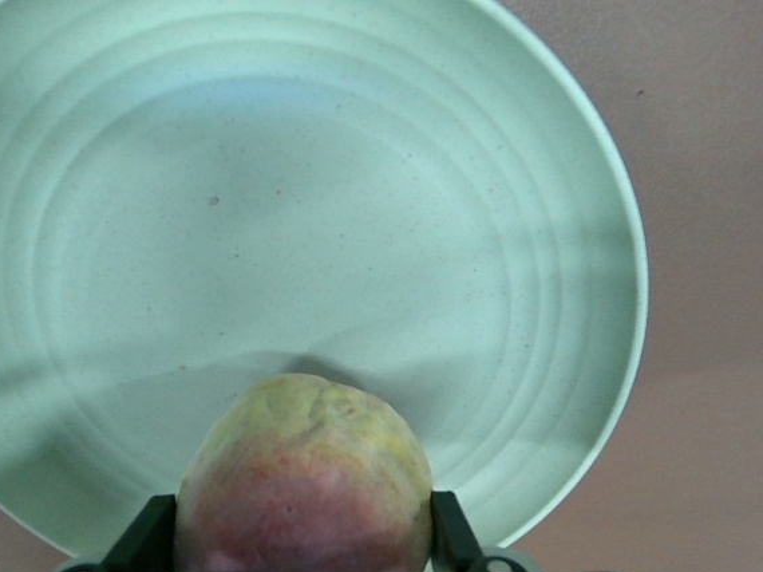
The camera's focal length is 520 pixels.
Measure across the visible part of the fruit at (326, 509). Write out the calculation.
Real size ≈ 6.6 cm
Edge pixels: (178, 509), (429, 509)
Size in the image = 429 - 178 = 251 px
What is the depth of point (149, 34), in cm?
13.6
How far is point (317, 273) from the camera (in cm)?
17.2
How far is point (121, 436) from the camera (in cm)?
19.9
